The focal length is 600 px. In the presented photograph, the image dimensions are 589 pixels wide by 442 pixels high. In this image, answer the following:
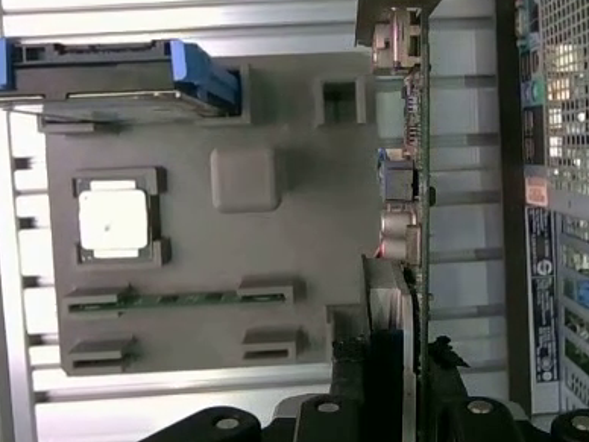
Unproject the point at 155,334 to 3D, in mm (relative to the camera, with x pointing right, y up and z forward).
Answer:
(-91, -75, 419)

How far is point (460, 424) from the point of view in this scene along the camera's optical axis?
100mm

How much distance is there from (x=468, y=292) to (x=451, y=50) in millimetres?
167

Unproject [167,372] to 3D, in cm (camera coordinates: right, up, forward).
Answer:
(-8.5, -10.2, 42.7)

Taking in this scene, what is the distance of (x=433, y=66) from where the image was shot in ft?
1.292

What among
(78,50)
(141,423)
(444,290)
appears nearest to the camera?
(78,50)

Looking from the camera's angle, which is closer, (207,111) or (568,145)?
(568,145)

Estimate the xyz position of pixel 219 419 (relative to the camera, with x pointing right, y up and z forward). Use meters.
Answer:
(-0.012, -0.033, 0.105)

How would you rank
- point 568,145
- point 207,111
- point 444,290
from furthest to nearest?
point 444,290 > point 207,111 > point 568,145

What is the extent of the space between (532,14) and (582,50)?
0.078 metres

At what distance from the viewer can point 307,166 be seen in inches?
15.91

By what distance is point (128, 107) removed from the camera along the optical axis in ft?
0.980

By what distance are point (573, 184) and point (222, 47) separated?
0.241 m

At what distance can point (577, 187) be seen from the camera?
29.7 centimetres

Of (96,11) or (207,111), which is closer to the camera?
(207,111)

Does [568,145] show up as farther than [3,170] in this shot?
No

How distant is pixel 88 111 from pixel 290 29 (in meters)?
0.152

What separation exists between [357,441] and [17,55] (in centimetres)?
22.6

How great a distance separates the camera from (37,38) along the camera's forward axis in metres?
0.417

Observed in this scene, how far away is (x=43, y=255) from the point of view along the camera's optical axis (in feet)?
1.404

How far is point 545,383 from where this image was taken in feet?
1.292

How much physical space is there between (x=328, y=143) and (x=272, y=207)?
146 millimetres

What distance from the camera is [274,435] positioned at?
108mm
